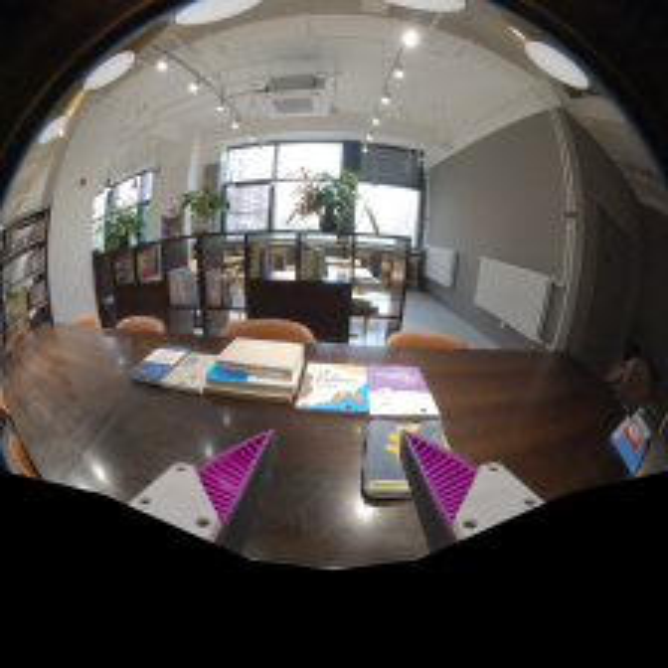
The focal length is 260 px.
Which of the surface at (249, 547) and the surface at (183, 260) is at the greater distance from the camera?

the surface at (183, 260)

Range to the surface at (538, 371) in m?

about 0.842 metres

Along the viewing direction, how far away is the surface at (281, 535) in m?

about 0.318 metres

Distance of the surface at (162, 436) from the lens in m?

about 0.477 metres

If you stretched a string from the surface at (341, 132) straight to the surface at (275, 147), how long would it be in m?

about 1.668 metres

